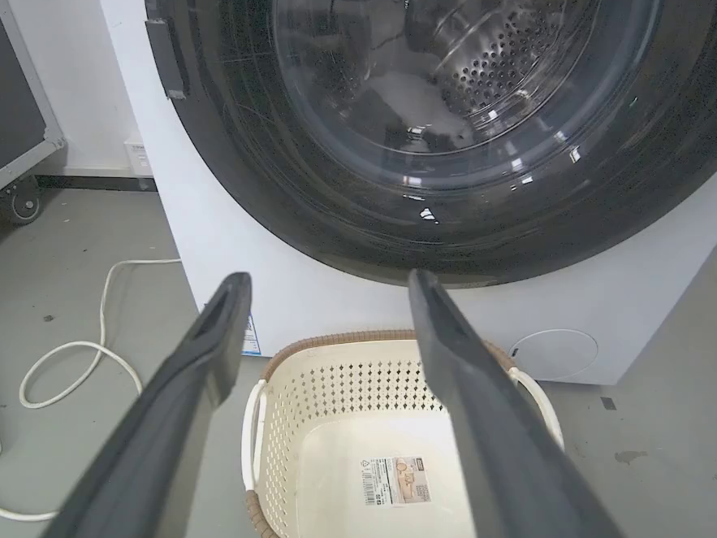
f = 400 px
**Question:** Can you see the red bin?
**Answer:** No.

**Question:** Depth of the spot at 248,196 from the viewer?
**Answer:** Approximately 15.5 inches.

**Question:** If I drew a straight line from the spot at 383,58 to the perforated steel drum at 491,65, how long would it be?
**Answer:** Approximately 4.0 inches.

